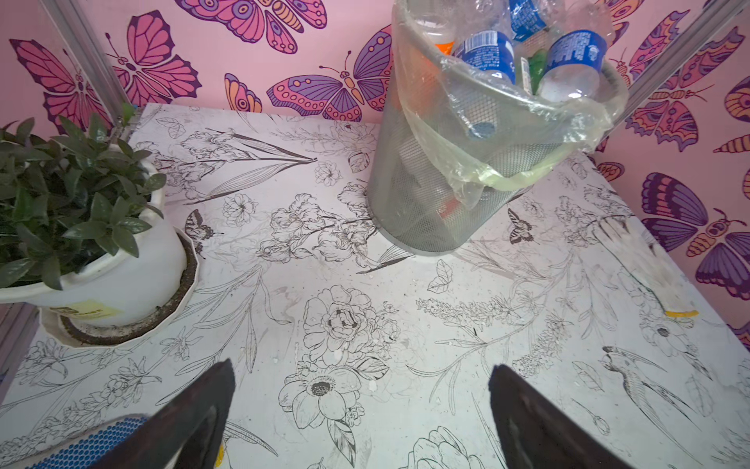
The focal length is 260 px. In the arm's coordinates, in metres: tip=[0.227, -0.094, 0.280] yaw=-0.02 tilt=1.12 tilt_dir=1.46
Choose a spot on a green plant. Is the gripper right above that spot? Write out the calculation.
Green plant: at (100, 227)
Where the gripper would land: (318, 422)
Offset right in the picture ≈ -0.193 m
Offset up in the picture ≈ 0.110 m
Picture right, in the arm's axes = (cos(yaw), sin(yaw)) = (cos(-0.02), sin(-0.02)) = (1.000, -0.020)
Picture up, in the arm's axes = (-sin(yaw), cos(yaw)) = (0.020, 1.000)
Move = offset right × picture right + offset up × picture up = -0.193 × (1.000, -0.020) + 0.110 × (0.020, 1.000) = (-0.191, 0.114) m
New position = tip + move = (0.227, -0.094) + (-0.191, 0.114) = (0.036, 0.020) m
Distance to move = √((-0.191)² + 0.114²) = 0.222 m
Lined up (within 0.02 m)? 0.222 ≥ 0.02, so no
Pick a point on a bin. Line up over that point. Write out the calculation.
Bin: at (426, 211)
Where the gripper would land: (318, 422)
Offset right in the picture ≈ 0.124 m
Offset up in the picture ≈ 0.231 m
Picture right, in the arm's axes = (cos(yaw), sin(yaw)) = (cos(-0.02), sin(-0.02)) = (1.000, -0.020)
Picture up, in the arm's axes = (-sin(yaw), cos(yaw)) = (0.020, 1.000)
Move = offset right × picture right + offset up × picture up = 0.124 × (1.000, -0.020) + 0.231 × (0.020, 1.000) = (0.129, 0.229) m
New position = tip + move = (0.227, -0.094) + (0.129, 0.229) = (0.356, 0.135) m
Distance to move = √(0.129² + 0.229²) = 0.263 m
Lined up to begin with (within 0.02 m)? 0.263 ≥ 0.02, so no
